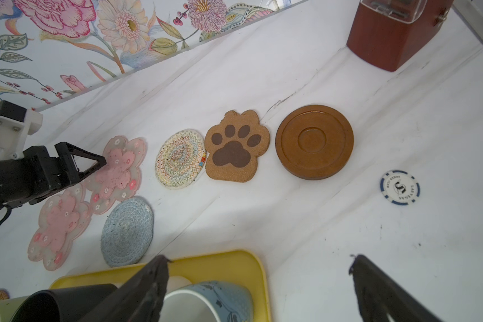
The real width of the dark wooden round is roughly 11 centimetres.
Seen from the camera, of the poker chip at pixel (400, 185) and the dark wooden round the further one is the dark wooden round.
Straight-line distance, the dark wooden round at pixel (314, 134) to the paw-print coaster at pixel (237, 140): 12 centimetres.
